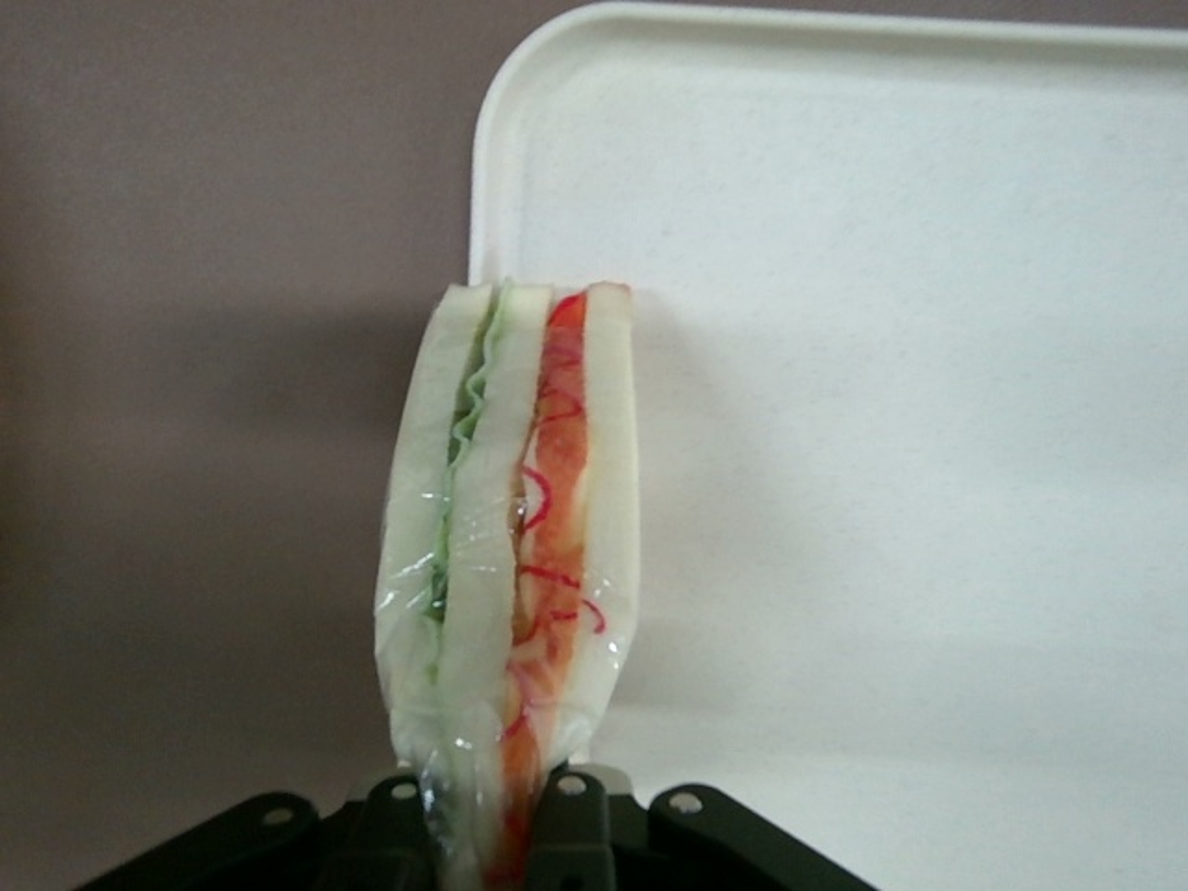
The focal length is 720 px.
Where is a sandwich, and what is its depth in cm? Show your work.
Position in the image: (511, 559)
Edge pixels: (377, 587), (639, 587)
Apparent size = 639 - 377 = 262 px
Actual size ~ 5.1 cm
Distance from the camera = focal length * actual size / apparent size = 720 * 5.1 / 262 = 14.0 cm
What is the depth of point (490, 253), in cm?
18.9
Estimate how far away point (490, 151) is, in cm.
18.1
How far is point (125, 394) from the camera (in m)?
0.217
